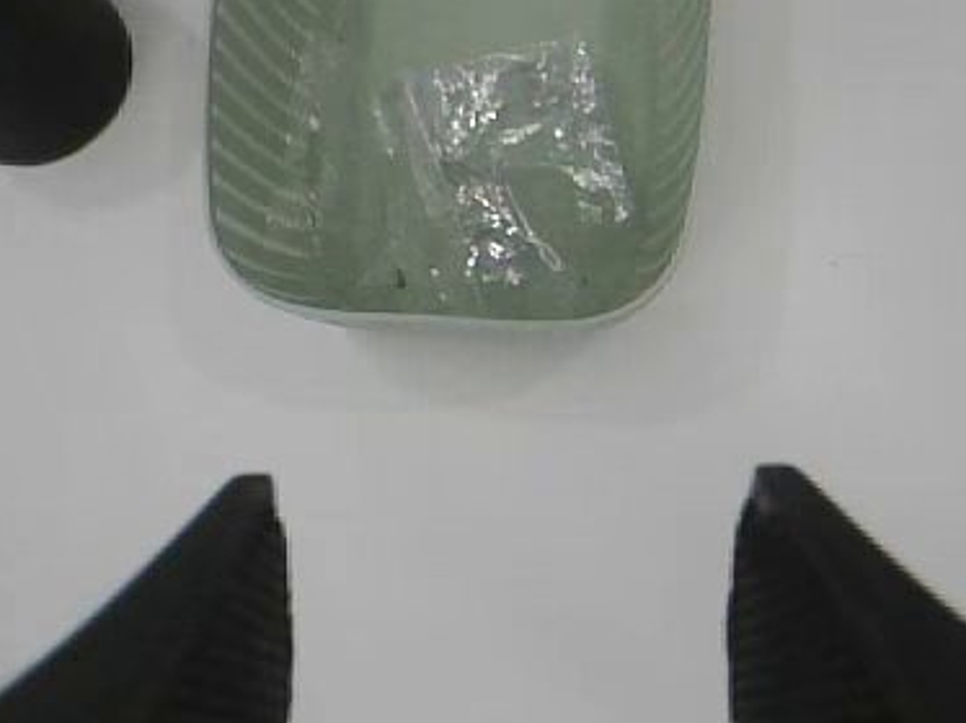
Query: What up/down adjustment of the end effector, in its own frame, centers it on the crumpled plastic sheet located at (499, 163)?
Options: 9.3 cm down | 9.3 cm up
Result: 9.3 cm down
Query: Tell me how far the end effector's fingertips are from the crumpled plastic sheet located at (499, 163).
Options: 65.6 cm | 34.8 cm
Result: 34.8 cm
